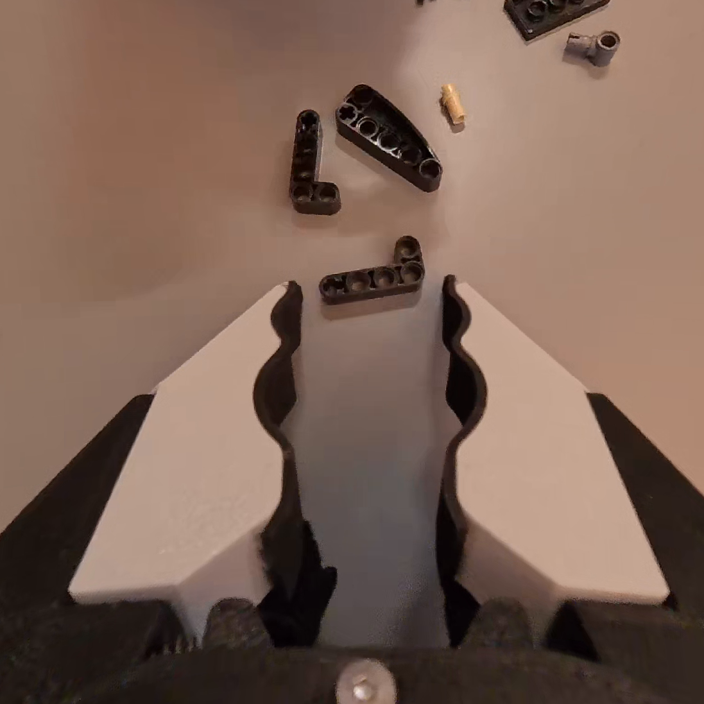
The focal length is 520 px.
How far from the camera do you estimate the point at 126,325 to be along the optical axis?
6.31 inches

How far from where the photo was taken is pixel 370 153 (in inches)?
6.39

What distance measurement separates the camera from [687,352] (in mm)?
149

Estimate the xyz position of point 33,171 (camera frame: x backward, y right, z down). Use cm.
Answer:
(-17.0, -10.2, -5.9)

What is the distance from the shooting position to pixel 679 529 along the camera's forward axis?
69mm

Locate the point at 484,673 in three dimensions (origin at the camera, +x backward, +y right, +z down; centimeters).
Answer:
(-5.2, 1.3, 3.1)

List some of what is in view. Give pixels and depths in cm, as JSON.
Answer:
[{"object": "tan pin", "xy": [453, 104], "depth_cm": 16.0}, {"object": "black curved beam", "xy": [386, 139], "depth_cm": 15.9}, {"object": "black L-shaped beam", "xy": [373, 276], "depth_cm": 15.1}, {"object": "black plate", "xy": [556, 0], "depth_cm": 16.9}]

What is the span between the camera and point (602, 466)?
0.078m

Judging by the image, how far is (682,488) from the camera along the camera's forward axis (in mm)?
74

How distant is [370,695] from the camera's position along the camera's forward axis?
0.054 m

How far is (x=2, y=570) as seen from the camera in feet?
0.218
